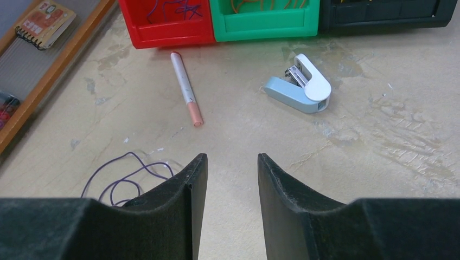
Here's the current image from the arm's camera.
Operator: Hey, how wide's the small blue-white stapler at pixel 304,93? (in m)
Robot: 0.048 m.
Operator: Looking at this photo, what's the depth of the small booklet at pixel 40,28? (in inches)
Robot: 15.6 in.
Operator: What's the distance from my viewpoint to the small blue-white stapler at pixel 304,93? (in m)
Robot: 0.242 m.
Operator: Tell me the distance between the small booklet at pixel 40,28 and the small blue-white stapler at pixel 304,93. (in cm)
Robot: 45.1 cm.
